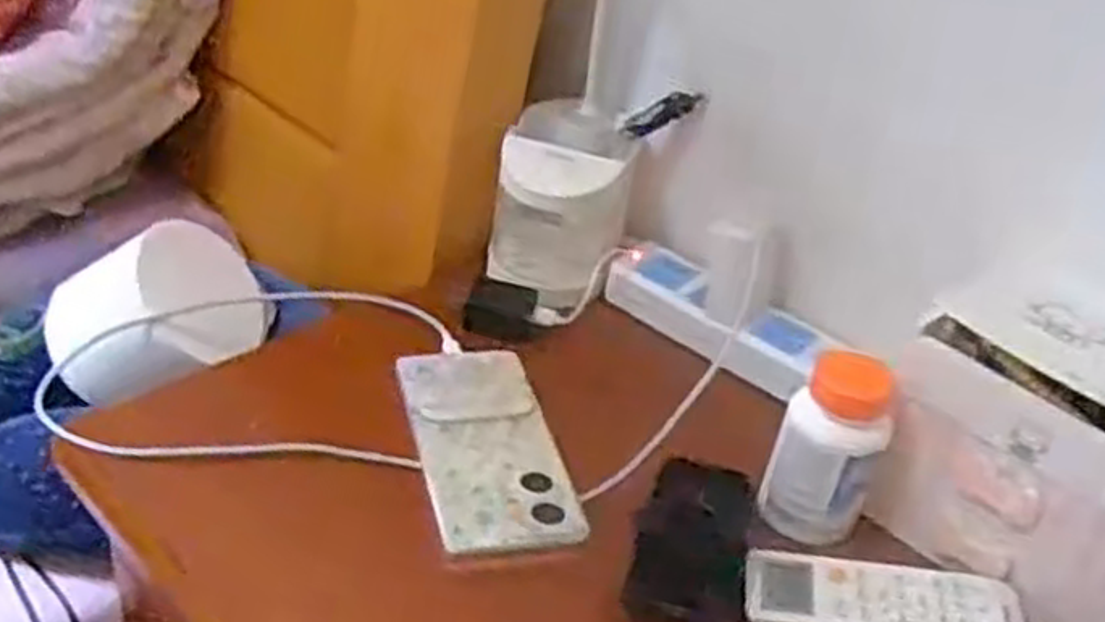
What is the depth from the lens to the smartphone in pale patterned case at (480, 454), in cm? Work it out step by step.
Edge pixels: (463, 352), (520, 554)
Physical size across the line of sight ~ 11.6 cm
Apparent size = sqrt((520 - 463)**2 + (554 - 352)**2) = 210 px
Focal length ~ 1130 px
Depth = focal length * physical size / apparent size = 1130 * 11.6 / 210 = 62.4 cm
